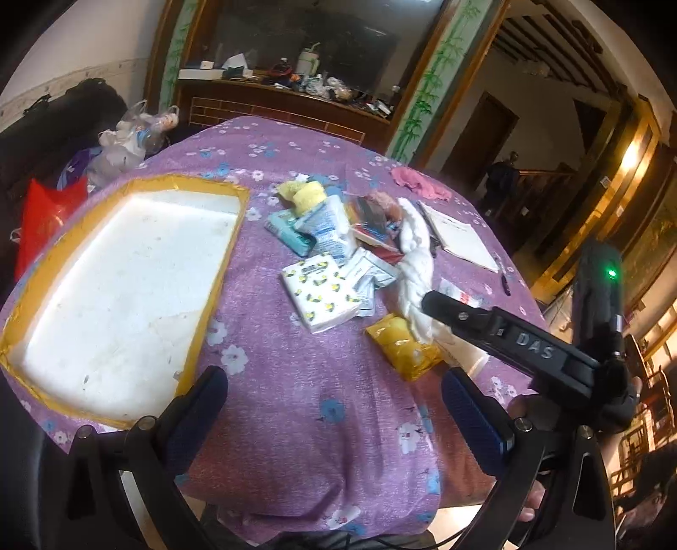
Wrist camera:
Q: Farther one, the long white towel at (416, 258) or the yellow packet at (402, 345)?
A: long white towel
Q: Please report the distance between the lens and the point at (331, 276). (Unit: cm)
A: 25.3
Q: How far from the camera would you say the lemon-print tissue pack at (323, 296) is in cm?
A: 23.9
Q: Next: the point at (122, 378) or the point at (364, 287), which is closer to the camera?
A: point at (122, 378)
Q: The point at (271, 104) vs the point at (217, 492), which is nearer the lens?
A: point at (217, 492)
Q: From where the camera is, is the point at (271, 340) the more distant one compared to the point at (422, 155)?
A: no
